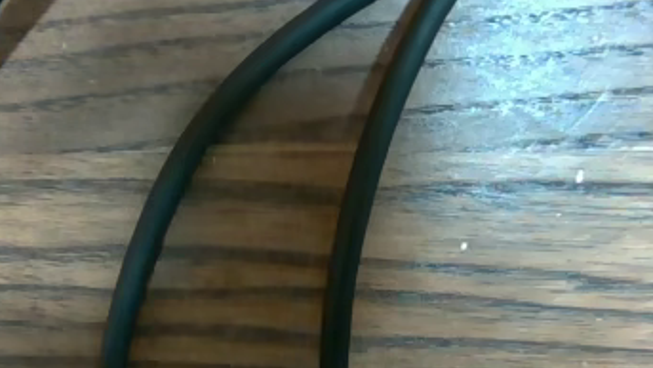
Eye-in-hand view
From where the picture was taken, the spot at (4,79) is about 9.1 centimetres away.
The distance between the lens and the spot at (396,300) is 9.3 centimetres.
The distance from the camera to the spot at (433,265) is 9.2 centimetres.
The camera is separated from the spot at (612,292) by 9.1 centimetres.
